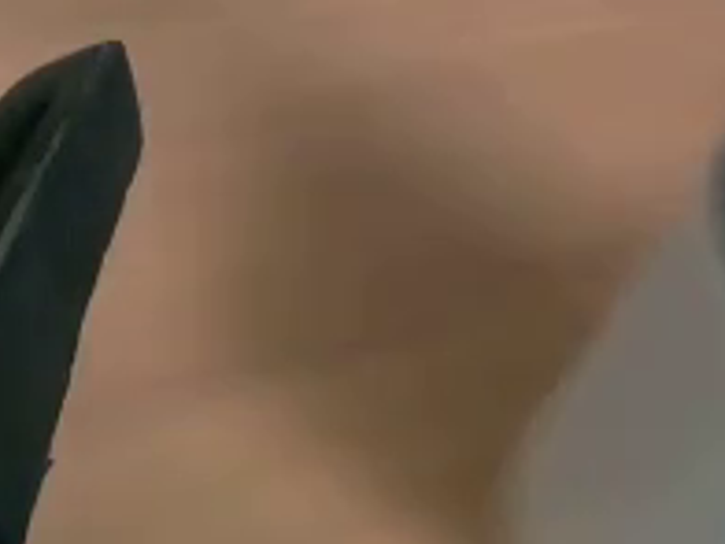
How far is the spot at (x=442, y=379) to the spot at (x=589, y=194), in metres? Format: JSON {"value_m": 0.157}
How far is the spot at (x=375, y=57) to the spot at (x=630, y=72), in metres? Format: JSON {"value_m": 0.163}
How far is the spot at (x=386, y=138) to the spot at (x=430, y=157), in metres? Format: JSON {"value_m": 0.024}
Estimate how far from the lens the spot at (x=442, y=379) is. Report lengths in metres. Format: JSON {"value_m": 0.527}
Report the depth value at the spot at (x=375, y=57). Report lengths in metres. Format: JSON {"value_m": 0.644}
